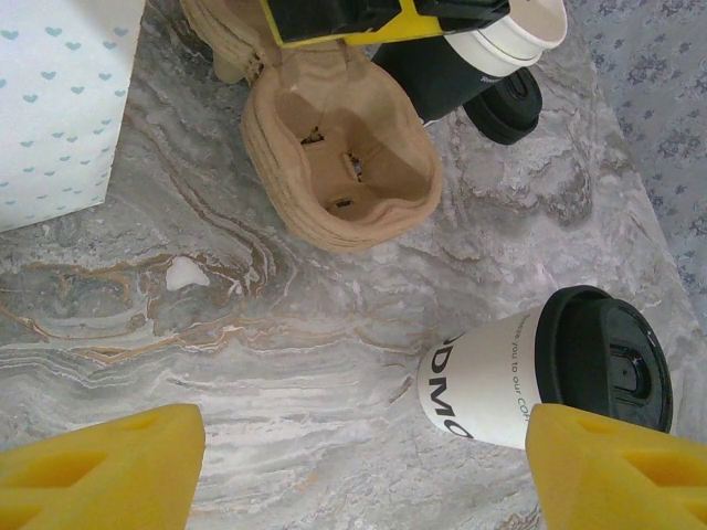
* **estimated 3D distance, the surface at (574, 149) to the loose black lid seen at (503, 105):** 16.0cm
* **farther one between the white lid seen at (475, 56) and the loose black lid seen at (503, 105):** The loose black lid
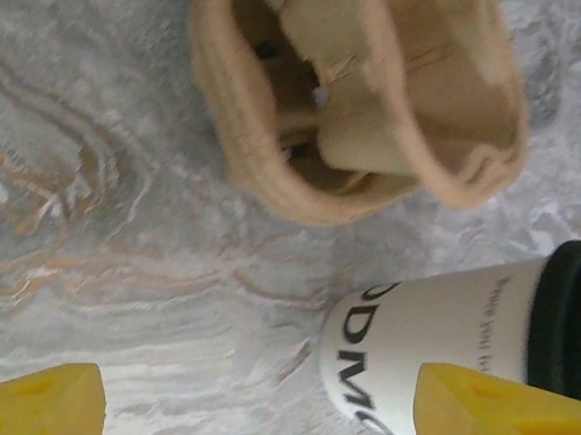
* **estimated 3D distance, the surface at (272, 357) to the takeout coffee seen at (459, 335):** 8.1cm
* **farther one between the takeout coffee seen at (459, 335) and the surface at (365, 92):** The takeout coffee seen at (459, 335)
